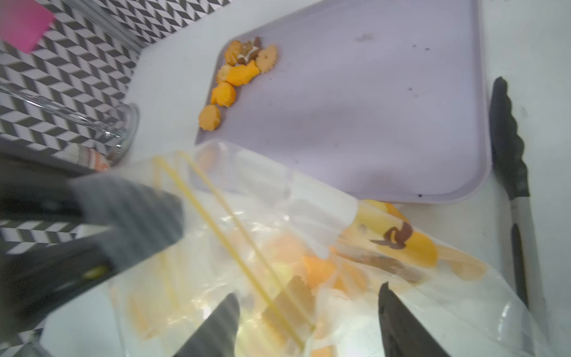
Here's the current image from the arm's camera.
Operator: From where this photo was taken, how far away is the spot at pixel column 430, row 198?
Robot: About 7.1 in
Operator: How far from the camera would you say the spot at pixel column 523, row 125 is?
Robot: About 6.6 in
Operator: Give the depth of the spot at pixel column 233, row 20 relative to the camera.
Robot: About 16.8 in
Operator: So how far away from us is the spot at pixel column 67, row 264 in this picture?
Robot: About 2.7 in
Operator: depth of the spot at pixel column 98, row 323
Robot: About 14.0 in
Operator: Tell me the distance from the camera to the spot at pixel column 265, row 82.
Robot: About 12.7 in
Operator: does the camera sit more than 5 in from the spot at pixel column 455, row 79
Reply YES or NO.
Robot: YES
